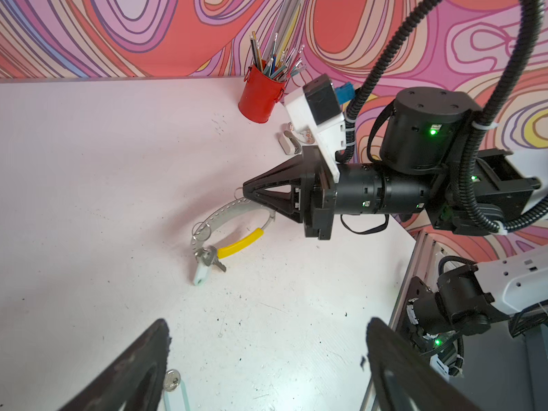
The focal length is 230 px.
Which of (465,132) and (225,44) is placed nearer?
(465,132)

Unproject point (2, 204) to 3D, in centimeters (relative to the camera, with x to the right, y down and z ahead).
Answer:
(-32.8, -0.1, 26.9)

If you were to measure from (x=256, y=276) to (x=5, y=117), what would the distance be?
435 mm

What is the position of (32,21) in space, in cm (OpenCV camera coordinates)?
(-39.4, -28.1, 36.0)

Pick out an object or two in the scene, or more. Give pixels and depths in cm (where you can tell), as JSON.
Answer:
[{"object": "yellow sleeve", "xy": [239, 243], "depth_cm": 32.8}, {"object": "keyring", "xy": [222, 213]}, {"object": "keys", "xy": [208, 257], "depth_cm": 31.9}]

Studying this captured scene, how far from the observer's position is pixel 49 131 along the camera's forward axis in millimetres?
347

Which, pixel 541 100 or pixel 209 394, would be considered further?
pixel 541 100

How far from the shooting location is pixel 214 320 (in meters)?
0.307

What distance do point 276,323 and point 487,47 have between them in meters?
0.678

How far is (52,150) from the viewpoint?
33.4 cm

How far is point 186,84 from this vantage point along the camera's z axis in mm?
581

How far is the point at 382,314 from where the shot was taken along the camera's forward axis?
448mm

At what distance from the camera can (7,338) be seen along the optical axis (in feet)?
0.706

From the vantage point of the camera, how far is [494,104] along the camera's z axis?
0.183 metres

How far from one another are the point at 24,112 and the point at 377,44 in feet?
2.511

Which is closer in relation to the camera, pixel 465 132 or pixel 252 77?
pixel 465 132

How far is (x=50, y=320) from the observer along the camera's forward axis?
235mm

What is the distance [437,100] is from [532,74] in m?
0.496
